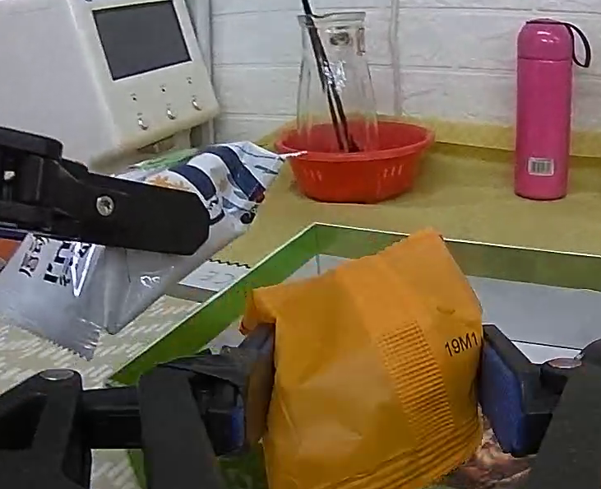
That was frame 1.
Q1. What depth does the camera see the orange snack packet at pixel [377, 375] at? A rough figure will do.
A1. Approximately 0.12 m.

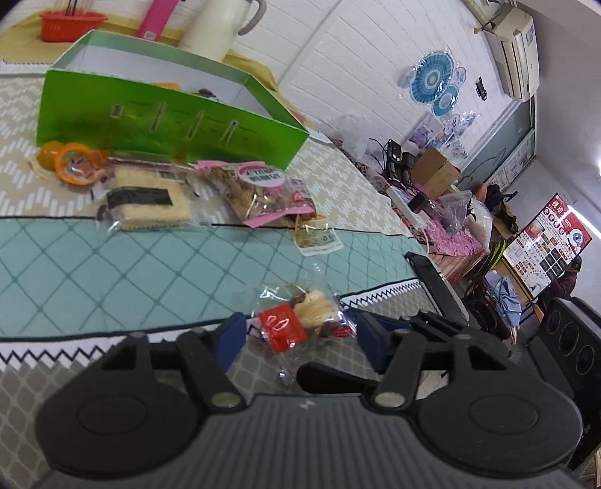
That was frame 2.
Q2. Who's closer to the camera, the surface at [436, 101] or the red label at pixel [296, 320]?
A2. The red label at pixel [296, 320] sits closer.

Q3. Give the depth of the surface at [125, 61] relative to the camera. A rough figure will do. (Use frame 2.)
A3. About 0.26 m.

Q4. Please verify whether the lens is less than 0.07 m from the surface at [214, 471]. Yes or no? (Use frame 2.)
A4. yes

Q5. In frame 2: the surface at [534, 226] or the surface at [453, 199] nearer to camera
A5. the surface at [453, 199]

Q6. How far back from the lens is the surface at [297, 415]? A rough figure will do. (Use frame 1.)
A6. It's 0.12 m away.

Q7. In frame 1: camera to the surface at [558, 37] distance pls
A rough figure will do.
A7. Maybe 0.59 m.

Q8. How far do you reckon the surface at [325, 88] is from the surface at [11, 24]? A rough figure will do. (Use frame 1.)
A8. It's about 0.46 m.

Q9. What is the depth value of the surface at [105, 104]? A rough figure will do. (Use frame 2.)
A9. I'd estimate 0.15 m.

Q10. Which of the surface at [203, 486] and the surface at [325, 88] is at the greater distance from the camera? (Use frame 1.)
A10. My answer is the surface at [325, 88].

